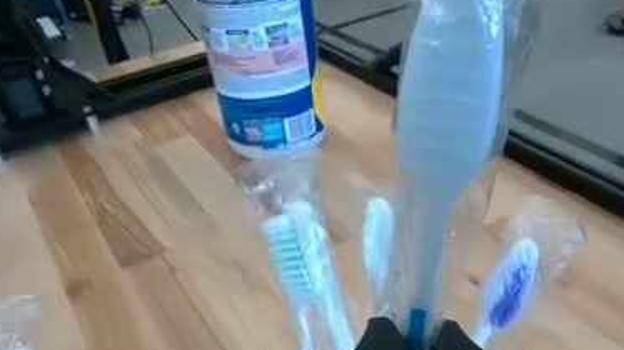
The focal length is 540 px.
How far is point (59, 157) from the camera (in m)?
0.59
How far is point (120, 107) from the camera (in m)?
0.66
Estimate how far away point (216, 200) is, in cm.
50.7
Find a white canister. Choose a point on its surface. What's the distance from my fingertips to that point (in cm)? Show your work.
Where the fingertips would meet: at (414, 343), depth ≈ 10.9 cm
White canister: at (259, 40), depth ≈ 47.5 cm
Ahead = object depth − fingertip depth = 47.5 − 10.9 = 36.6 cm
Right of the fingertips ≈ -10.0 cm
Down from the fingertips ≈ -20.3 cm
Straight-line distance = √(ahead² + right² + down²) = √(36.6² + (-10.0)² + (-20.3)²) = 43.0 cm
